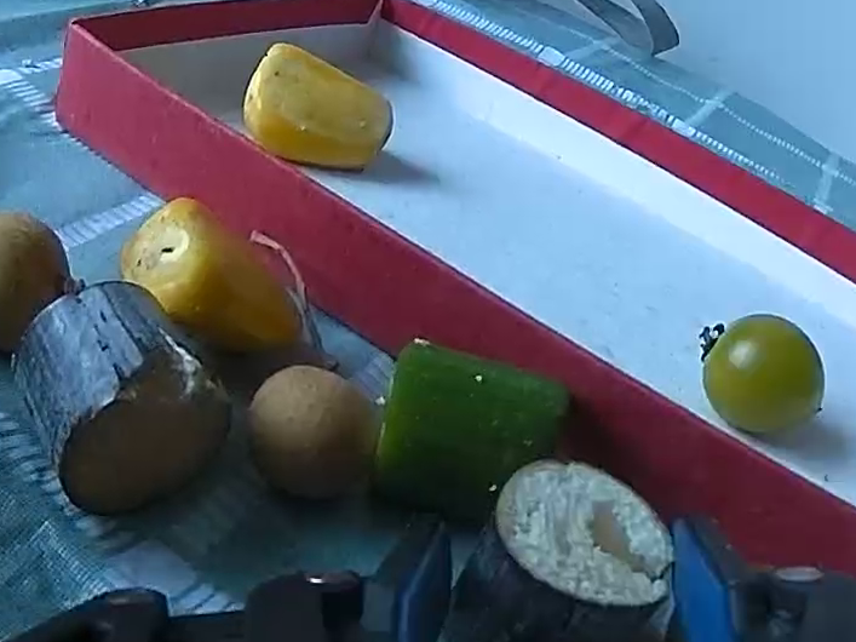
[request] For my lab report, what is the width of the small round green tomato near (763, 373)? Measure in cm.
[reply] 3 cm
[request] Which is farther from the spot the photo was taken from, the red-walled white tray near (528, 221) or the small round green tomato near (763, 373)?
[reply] the red-walled white tray
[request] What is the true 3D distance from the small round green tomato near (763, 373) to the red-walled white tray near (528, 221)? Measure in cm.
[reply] 11 cm
